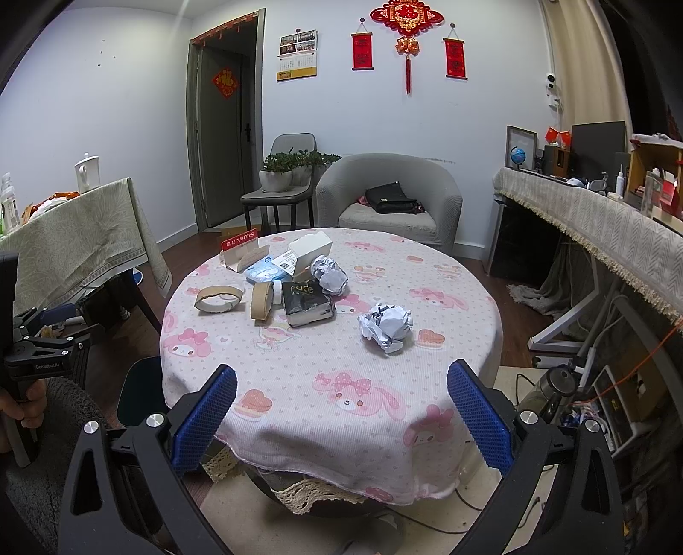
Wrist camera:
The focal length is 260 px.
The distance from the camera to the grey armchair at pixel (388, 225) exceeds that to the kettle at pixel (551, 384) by 697 mm.
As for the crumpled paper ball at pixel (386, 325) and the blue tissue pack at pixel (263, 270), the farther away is the blue tissue pack.
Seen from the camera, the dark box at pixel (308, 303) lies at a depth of 296 mm.
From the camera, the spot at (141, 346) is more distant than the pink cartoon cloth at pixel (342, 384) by 712 mm.
